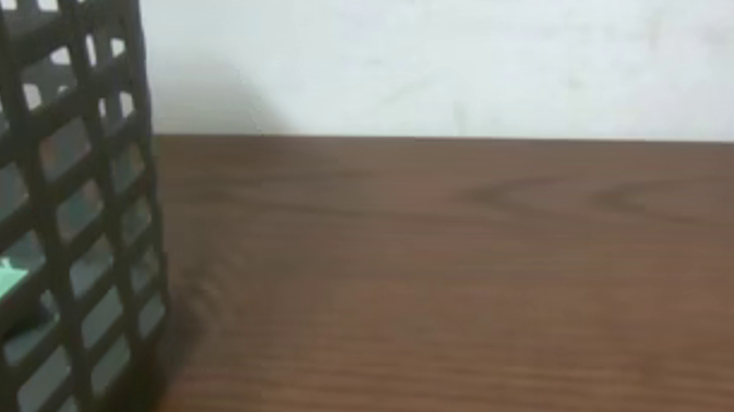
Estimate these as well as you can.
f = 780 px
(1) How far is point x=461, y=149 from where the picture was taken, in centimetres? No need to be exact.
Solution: 58 cm
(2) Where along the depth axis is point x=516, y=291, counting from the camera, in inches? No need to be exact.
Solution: 16 in
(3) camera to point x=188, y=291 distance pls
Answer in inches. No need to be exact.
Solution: 17 in
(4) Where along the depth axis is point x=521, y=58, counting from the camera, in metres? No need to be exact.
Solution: 0.59 m
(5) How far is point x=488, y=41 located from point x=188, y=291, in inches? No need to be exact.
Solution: 12 in
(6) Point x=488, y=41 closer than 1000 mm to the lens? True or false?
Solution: True
